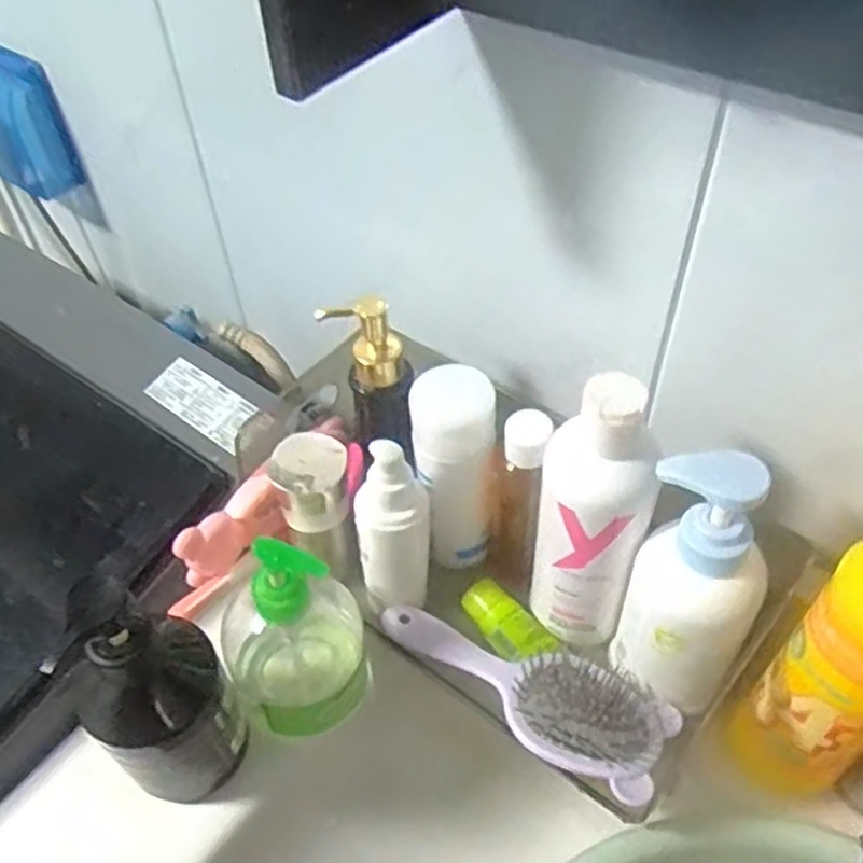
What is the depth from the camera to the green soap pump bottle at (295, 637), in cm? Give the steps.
Edges: (288, 542), (288, 738)
Physical size parallel to the image plane ≈ 11.5 cm
Apparent size = 738 - 542 = 196 px
Focal length ≈ 820 px
Depth = focal length · physical size / apparent size = 820 · 11.5 / 196 = 48.1 cm
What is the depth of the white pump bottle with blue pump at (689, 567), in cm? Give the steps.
Edges: (735, 449), (667, 704)
Physical size parallel to the image plane ≈ 13.7 cm
Apparent size = √((735 - 667)² + (704 - 449)²) = 264 px
Depth = focal length · physical size / apparent size = 820 · 13.7 / 264 = 42.6 cm
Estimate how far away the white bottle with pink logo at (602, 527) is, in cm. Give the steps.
Edges: (611, 372), (583, 650)
Physical size parallel to the image plane ≈ 15.3 cm
Apparent size = √((611 - 583)² + (650 - 372)²) = 279 px
Depth = focal length · physical size / apparent size = 820 · 15.3 / 279 = 45.0 cm
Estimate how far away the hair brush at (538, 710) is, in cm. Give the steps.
Edges: (386, 608), (655, 766)
Physical size parallel to the image plane ≈ 18.6 cm
Apparent size = √((655 - 386)² + (766 - 608)²) = 312 px
Depth = focal length · physical size / apparent size = 820 · 18.6 / 312 = 48.9 cm
